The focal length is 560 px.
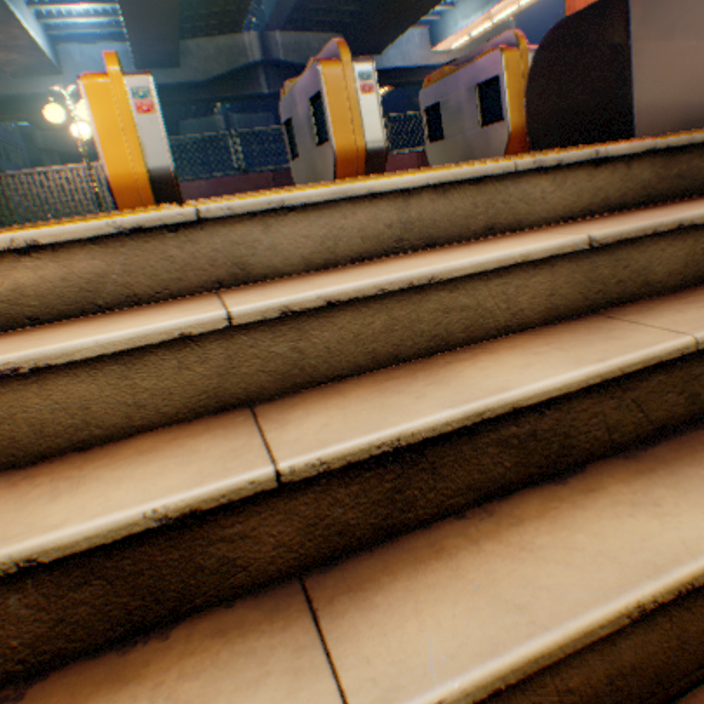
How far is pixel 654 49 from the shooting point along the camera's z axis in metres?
3.30

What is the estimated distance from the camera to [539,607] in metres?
0.89

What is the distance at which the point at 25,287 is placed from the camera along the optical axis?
1.53 metres

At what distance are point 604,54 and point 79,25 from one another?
30.1 metres

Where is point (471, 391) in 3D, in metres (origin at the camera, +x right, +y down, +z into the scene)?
(0.27, 0.09, 1.19)

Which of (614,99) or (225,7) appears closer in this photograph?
(614,99)

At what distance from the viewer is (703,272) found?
1704mm

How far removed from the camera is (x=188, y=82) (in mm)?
30137

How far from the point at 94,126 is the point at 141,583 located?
407 cm

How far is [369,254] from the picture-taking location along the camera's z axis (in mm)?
1759

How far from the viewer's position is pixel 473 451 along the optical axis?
1.17 m

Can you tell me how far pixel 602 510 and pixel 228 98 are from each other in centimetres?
3510

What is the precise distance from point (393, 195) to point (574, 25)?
3296 mm

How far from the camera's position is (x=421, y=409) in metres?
1.15

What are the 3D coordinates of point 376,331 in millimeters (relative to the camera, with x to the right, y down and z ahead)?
(70, -56, 1435)

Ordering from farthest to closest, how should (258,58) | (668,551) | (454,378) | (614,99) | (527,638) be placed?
(258,58) > (614,99) > (454,378) > (668,551) > (527,638)

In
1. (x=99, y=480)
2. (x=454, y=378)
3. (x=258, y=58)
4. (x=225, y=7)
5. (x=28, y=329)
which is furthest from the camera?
(x=258, y=58)

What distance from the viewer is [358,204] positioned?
172cm

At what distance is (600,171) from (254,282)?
4.27 feet

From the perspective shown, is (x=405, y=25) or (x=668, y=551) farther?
(x=405, y=25)

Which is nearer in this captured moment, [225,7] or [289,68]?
[225,7]

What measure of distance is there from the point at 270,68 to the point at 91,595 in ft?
117

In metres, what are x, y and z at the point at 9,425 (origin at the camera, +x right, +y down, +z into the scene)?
(-0.70, 0.15, 1.26)
